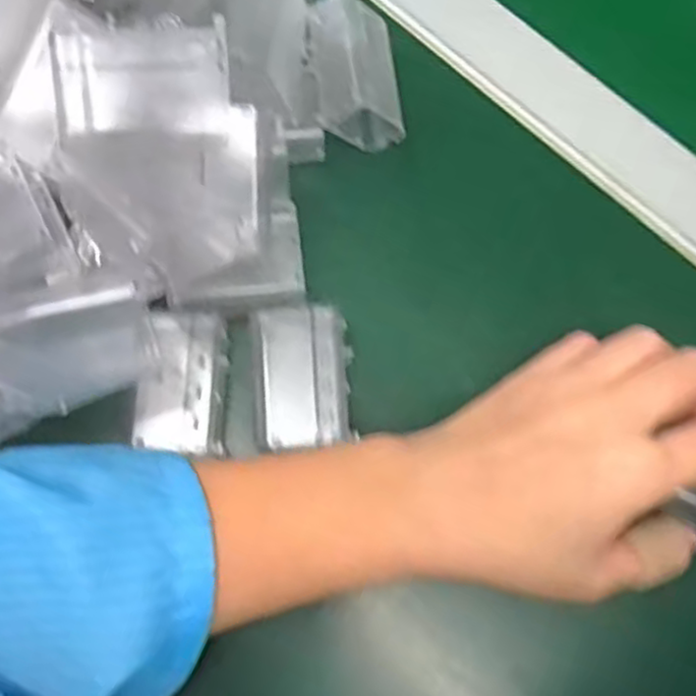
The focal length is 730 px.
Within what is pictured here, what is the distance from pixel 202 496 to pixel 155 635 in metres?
0.047

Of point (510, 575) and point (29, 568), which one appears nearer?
point (29, 568)

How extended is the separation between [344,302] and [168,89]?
0.120 metres

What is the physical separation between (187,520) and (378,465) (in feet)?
0.235

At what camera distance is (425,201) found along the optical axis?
34.0cm

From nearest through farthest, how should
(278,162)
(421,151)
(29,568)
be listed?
1. (29,568)
2. (278,162)
3. (421,151)

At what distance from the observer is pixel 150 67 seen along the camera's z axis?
0.247m

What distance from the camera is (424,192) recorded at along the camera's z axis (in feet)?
1.117

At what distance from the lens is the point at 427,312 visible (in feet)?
1.116

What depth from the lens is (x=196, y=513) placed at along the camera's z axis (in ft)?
0.804

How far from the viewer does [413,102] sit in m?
0.341

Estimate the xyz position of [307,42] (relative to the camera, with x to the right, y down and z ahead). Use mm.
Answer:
(-18, -132, 317)

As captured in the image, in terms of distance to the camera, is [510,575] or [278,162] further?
[278,162]

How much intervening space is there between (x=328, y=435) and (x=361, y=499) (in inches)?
1.47

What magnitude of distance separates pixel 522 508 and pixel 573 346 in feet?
0.256

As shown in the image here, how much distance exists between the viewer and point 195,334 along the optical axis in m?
0.291

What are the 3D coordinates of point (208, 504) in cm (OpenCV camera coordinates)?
(-4.8, 5.4, 24.9)

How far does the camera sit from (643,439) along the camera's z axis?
264 millimetres

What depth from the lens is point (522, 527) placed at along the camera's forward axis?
252 mm

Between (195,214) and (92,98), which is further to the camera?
(195,214)

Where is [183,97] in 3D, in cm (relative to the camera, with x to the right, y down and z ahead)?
(-5.9, -8.9, 25.7)

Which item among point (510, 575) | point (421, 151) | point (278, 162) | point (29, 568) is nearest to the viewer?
point (29, 568)

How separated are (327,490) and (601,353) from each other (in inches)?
4.69
